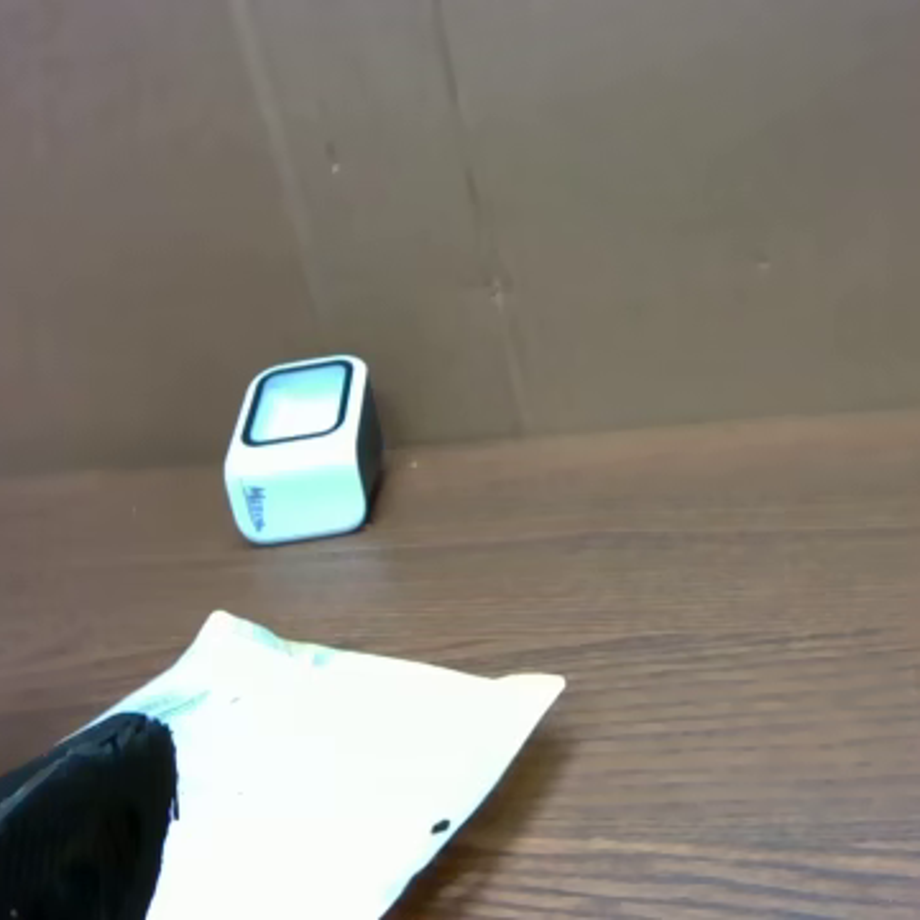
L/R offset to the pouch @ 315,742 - Left: 0.109 m
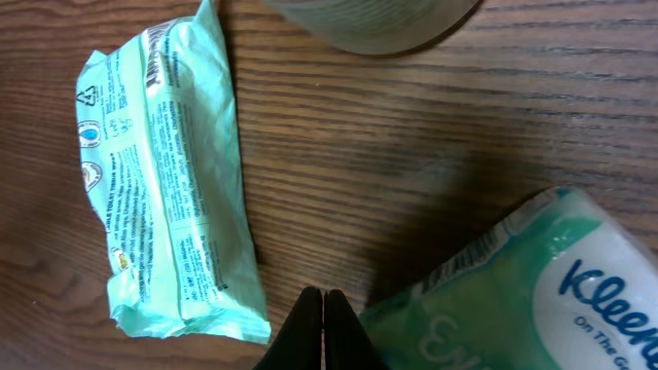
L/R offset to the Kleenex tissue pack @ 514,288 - Right: 0.046 m
